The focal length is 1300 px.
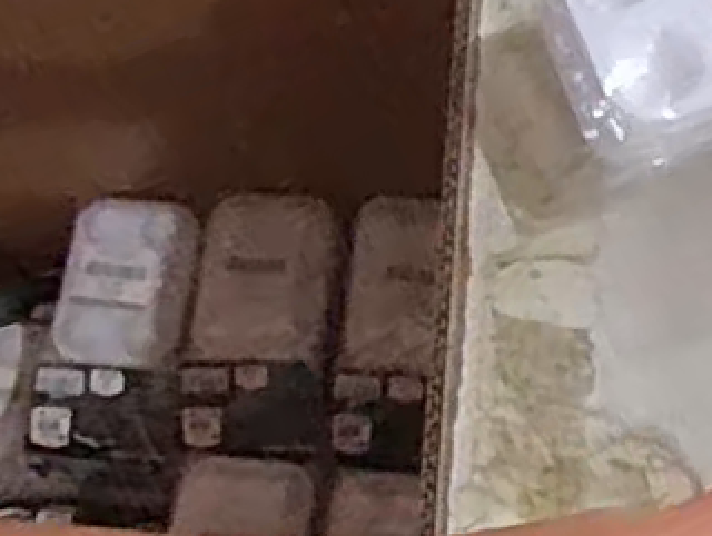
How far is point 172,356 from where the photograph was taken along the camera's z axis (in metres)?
0.914

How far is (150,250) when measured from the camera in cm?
94.7

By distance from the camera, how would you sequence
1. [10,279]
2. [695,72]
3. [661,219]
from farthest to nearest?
[10,279], [661,219], [695,72]

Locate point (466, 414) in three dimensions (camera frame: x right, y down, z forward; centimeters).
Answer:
(4.0, 5.4, 47.7)

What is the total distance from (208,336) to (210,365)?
20mm

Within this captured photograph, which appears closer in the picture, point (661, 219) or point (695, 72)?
point (695, 72)

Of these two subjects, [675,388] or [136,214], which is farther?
[136,214]

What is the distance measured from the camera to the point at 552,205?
509mm

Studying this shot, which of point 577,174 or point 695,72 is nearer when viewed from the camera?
point 695,72

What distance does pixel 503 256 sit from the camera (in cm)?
50.2

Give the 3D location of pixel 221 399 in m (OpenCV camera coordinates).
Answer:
(-0.091, 0.090, 0.912)

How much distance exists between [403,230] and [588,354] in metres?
0.435

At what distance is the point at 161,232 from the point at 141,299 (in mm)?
50

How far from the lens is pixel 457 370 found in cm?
48.4

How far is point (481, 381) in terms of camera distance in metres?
0.481

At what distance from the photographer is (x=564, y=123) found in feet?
1.702

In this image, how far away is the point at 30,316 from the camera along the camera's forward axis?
1.075m

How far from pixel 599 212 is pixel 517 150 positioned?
0.144ft

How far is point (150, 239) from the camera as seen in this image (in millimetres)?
950

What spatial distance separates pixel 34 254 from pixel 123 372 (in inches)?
8.40

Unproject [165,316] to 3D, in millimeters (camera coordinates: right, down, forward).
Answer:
(-129, 34, 924)

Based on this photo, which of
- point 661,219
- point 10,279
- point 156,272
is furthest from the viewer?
point 10,279

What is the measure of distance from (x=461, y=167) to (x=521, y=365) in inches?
3.58
